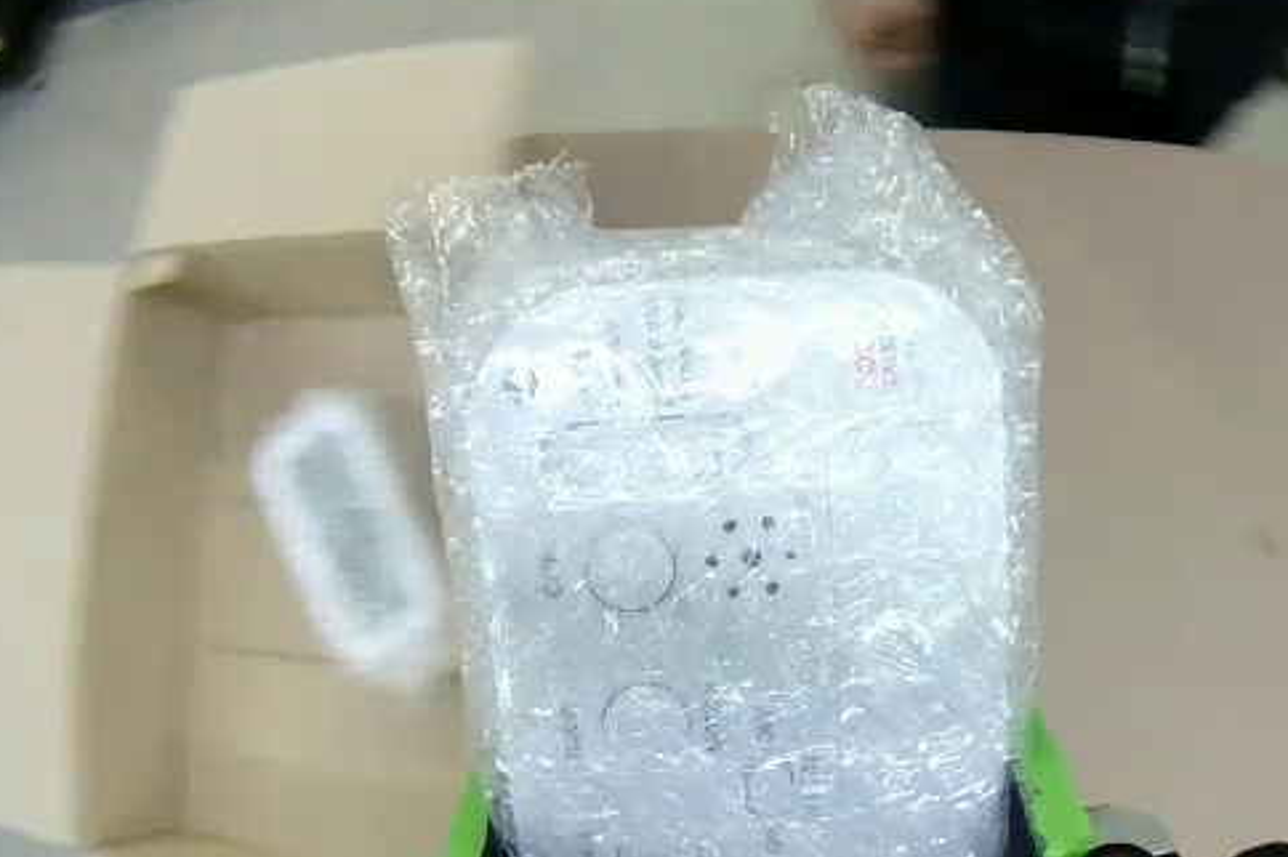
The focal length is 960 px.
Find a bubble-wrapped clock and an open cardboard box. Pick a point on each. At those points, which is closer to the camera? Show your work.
Bubble-wrapped clock: at (719, 608), depth ≈ 11.6 cm
Open cardboard box: at (41, 528), depth ≈ 46.3 cm
Comparison: 11.6 < 46.3
Closer to the camera: bubble-wrapped clock
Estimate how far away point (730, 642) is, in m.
0.116
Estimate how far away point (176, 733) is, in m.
0.540
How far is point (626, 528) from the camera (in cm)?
11.4
